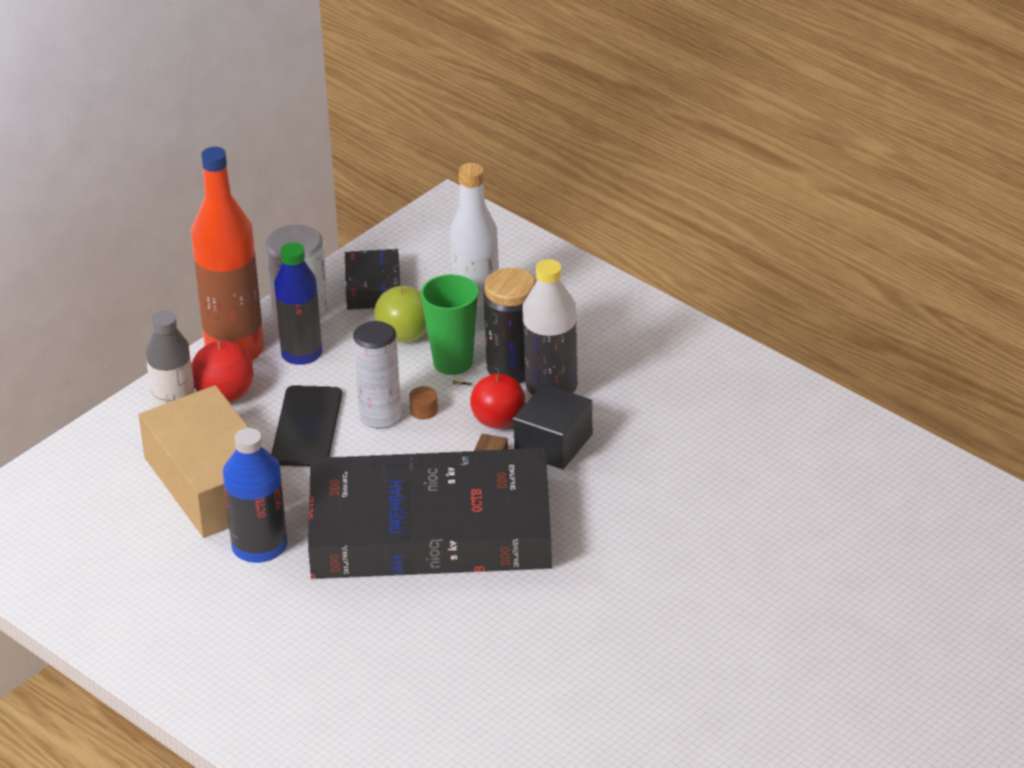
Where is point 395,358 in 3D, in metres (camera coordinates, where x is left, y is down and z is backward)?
(0.141, -0.031, -3.881)

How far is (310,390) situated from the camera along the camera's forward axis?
3.985 metres

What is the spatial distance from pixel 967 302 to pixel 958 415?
11.15 inches

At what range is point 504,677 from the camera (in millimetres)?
3595

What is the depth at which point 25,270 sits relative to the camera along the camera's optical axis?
4149 mm

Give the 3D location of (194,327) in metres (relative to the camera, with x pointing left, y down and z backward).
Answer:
(0.443, -0.079, -4.459)

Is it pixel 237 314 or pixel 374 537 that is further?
pixel 237 314

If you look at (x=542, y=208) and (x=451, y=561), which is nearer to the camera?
(x=451, y=561)

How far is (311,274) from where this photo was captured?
3976 mm

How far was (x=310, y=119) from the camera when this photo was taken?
445.7cm

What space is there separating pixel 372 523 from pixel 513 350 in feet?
1.137

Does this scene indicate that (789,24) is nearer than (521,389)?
No

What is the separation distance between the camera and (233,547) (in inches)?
148.04

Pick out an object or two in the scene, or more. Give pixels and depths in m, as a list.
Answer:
- bottle [254,500]: 3.692 m

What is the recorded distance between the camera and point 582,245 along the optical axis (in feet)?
17.259

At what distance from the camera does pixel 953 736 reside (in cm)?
350.3

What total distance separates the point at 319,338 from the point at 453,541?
0.446 meters

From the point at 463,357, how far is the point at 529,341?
127 mm
